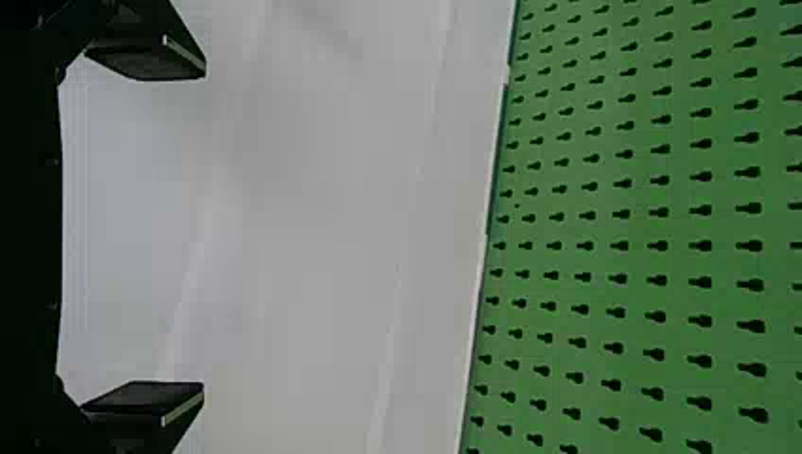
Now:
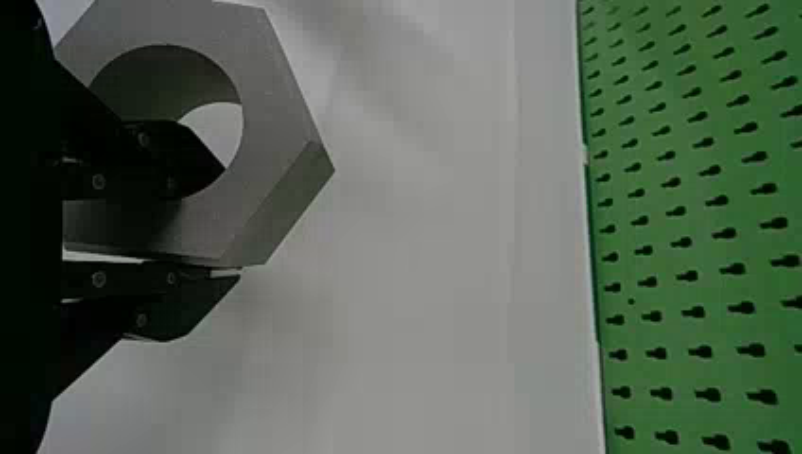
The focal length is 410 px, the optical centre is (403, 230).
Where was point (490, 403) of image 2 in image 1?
[390, 269]
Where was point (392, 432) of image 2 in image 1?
[311, 279]
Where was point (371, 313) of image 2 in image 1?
[300, 192]
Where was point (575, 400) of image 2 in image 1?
[460, 274]
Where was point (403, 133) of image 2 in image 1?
[338, 42]
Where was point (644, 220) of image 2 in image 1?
[540, 140]
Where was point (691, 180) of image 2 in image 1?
[581, 110]
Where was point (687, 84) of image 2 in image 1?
[599, 22]
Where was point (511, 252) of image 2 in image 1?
[424, 155]
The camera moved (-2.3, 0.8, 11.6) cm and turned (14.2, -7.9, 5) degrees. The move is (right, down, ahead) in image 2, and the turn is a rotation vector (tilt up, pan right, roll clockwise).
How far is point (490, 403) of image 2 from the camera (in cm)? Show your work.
Match in image 1: (390, 269)
Lens distortion: small
With the camera's turn undone = (390, 269) rotated by (-14.2, 7.9, -5) degrees = (456, 375)
Parallax in x = 456 - 490 = -34 px
Pixels from centre = 456 - 403 = 53 px
Depth = (focal length * move right - pixels from centre * move ahead) / parallax = (410 * (-2.3) - 53 * 11.6) / (-34) = (-943 - 614.8) / (-34) = -1557.8 / (-34) = 45.8 cm
